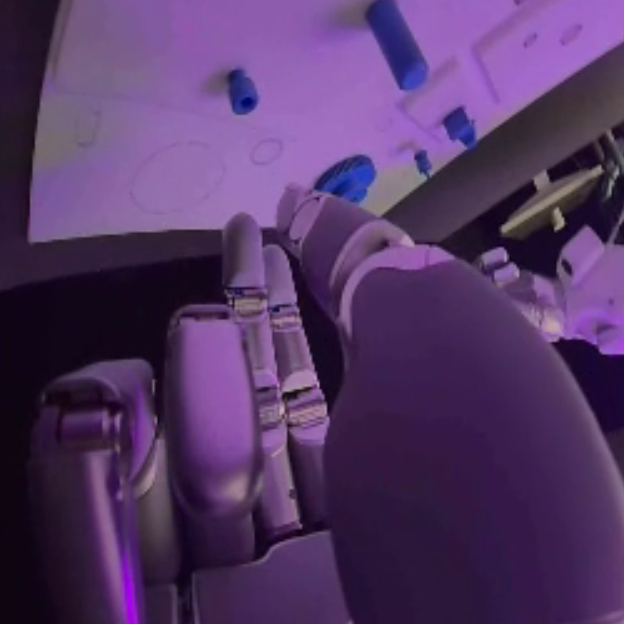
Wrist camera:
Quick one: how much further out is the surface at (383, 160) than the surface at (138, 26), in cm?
20.2 centimetres

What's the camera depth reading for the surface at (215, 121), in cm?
18.6 centimetres

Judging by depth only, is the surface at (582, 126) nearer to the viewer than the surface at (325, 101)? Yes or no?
no

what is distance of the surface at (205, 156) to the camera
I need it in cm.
20.8 centimetres

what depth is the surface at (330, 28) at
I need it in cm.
15.8 centimetres

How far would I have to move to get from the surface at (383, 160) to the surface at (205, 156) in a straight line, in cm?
18.2 centimetres

